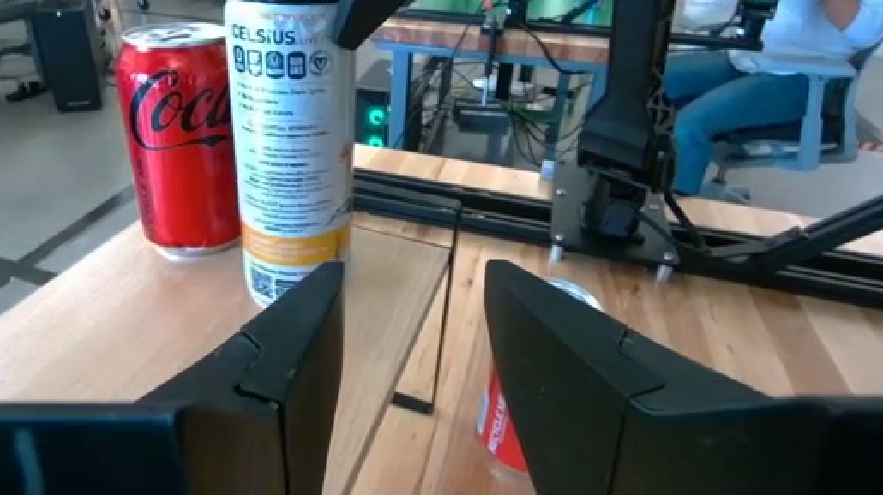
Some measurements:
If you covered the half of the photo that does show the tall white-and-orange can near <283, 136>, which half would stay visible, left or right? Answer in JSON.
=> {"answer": "right"}
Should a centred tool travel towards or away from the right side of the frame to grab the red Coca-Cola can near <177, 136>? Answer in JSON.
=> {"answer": "away from"}
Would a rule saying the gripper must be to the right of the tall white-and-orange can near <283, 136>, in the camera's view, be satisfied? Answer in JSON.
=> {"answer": "yes"}
